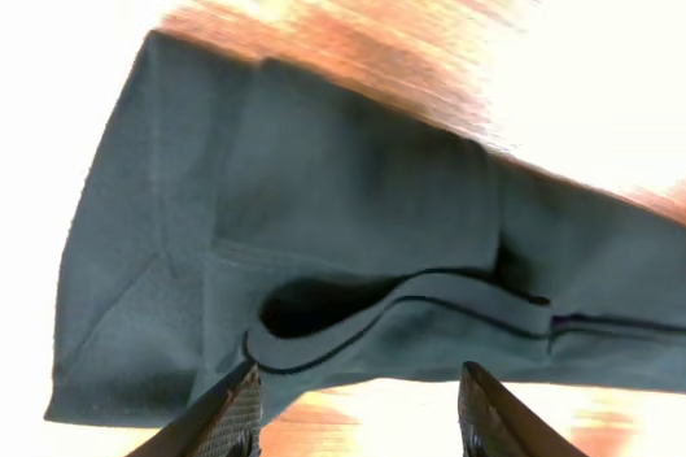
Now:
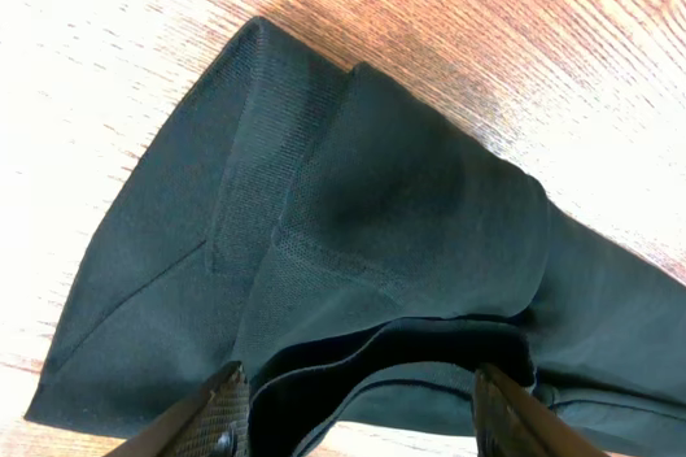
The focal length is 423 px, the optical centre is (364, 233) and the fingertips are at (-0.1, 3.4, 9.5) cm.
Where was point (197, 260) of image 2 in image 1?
[157, 268]
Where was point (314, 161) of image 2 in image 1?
[229, 168]
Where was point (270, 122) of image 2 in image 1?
[181, 136]
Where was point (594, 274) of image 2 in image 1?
[561, 220]
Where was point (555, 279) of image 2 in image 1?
[518, 232]
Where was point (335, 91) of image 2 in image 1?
[239, 94]
